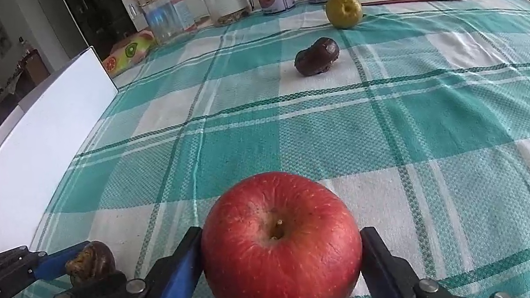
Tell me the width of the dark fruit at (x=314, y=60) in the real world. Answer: 27 mm.
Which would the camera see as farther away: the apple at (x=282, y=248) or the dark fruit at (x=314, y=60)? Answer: The dark fruit.
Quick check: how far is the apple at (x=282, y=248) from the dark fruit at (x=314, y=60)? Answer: 193 mm.
